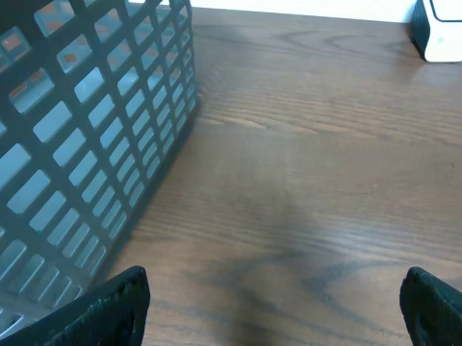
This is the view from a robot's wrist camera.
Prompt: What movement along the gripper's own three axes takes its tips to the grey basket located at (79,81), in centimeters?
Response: Approximately 12.2 cm left, 3.8 cm up and 13.0 cm forward.

